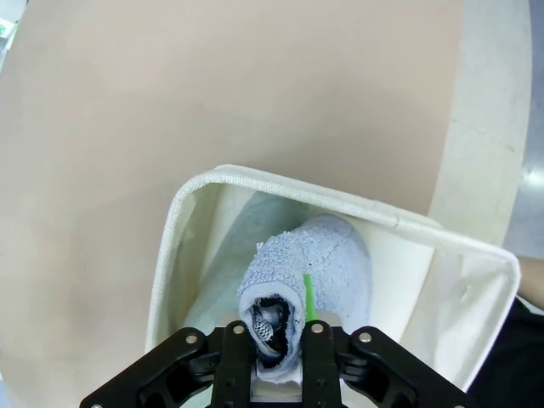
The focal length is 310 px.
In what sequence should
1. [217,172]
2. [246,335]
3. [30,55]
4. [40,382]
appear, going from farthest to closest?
1. [40,382]
2. [30,55]
3. [217,172]
4. [246,335]

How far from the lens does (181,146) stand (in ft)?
1.008

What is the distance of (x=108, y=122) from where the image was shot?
300mm

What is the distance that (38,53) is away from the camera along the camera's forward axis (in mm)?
280

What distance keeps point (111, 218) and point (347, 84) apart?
0.297 metres

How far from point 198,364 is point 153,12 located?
0.354 meters

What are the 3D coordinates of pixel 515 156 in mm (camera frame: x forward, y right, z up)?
(1204, 1223, 275)

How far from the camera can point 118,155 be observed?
12.05 inches

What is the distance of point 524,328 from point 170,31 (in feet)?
1.880

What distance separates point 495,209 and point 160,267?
157.7 cm

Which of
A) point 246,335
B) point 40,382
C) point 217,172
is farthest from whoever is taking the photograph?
point 40,382

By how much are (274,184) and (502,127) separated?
5.096 ft

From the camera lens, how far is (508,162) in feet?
3.964

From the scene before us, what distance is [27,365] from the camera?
34.7 centimetres

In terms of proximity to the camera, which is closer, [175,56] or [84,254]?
[175,56]

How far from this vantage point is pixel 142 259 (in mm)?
324

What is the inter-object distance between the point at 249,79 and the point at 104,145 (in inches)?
6.90

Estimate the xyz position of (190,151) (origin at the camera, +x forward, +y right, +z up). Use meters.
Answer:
(0.308, -0.085, 0.062)

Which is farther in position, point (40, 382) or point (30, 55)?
point (40, 382)

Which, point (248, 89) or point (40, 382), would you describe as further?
point (40, 382)

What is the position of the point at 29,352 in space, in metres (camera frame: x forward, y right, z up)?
(0.343, -0.389, -0.225)

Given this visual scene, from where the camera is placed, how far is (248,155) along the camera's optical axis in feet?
1.021

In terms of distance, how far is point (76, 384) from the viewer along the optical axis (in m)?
0.351
